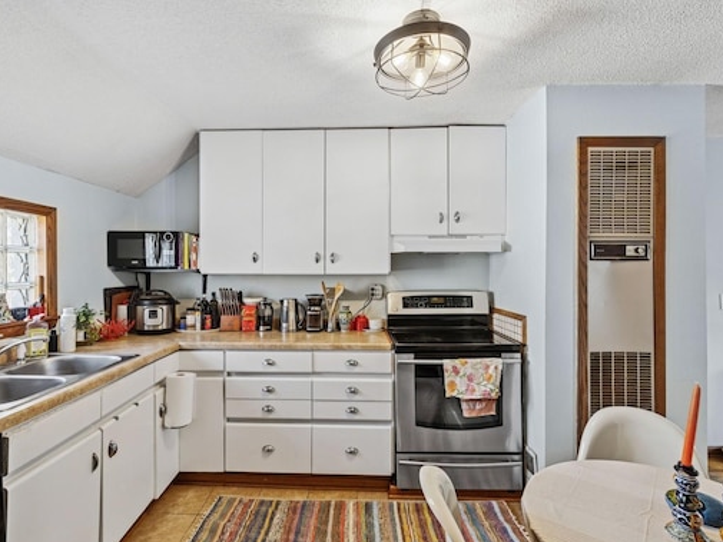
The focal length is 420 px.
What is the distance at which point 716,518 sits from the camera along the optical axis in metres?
1.09

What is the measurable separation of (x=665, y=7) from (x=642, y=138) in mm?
747

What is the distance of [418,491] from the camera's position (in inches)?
97.6

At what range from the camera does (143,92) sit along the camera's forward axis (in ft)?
7.20

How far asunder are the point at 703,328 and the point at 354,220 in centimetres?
203

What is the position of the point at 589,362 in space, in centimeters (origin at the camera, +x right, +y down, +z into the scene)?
(118, 48, 222)

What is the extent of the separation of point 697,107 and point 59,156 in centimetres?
344

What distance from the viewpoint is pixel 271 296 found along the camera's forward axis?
319cm

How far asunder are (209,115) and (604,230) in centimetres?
237

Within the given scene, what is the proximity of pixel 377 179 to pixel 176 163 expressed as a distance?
1544 millimetres

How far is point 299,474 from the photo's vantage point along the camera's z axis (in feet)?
8.23

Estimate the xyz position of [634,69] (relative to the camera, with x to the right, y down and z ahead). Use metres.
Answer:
(1.32, -0.98, 2.11)

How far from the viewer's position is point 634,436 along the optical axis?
1670 mm

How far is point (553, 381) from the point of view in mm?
2234

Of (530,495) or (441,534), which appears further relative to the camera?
(441,534)

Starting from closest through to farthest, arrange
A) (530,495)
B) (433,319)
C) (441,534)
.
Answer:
(530,495), (441,534), (433,319)

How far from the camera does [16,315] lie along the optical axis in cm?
213

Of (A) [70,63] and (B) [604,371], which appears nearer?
(A) [70,63]

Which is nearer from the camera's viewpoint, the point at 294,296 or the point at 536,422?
the point at 536,422

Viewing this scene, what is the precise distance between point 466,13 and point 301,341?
190 centimetres

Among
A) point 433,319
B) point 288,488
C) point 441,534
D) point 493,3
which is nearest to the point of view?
point 493,3

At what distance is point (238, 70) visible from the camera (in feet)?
6.66

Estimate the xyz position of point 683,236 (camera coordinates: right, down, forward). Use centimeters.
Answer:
(165, -17, 223)
